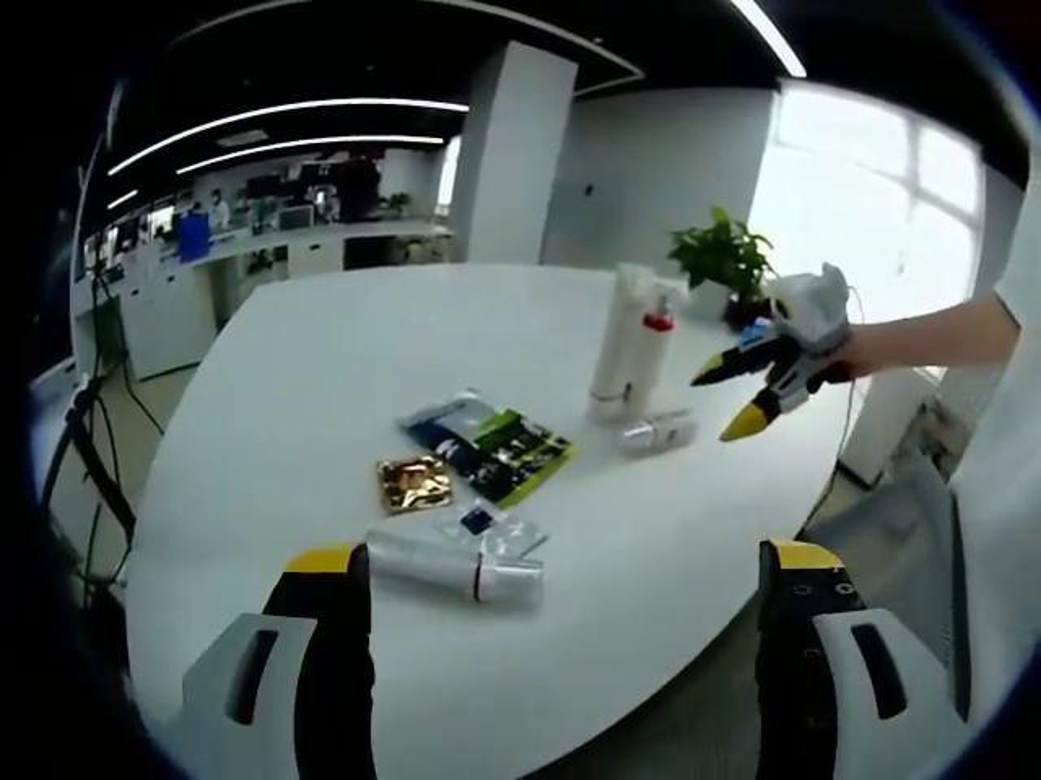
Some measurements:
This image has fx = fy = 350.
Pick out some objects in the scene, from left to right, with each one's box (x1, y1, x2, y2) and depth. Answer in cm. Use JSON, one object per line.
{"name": "gold foil packet", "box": [377, 457, 452, 515], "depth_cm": 27.4}
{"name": "green black packet", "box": [399, 390, 576, 507], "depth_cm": 32.3}
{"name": "small clear plastic packet", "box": [436, 499, 548, 557], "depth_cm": 25.0}
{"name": "white bottle", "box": [589, 263, 654, 421], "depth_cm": 32.3}
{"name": "white bottle", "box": [625, 288, 675, 419], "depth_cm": 37.9}
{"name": "green potted plant", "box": [669, 206, 773, 328], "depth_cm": 86.5}

